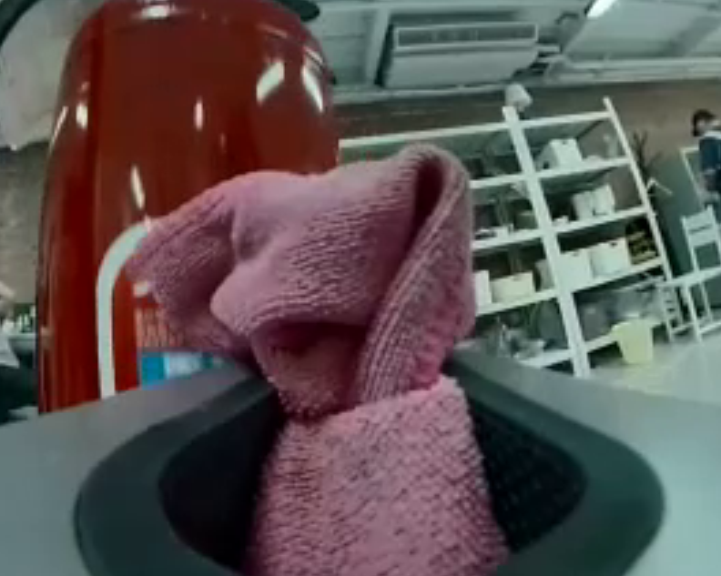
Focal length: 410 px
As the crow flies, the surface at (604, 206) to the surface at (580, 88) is 1.55 meters.
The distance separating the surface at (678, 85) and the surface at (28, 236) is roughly 7.10 meters.
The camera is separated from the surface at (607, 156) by 3.06 meters.
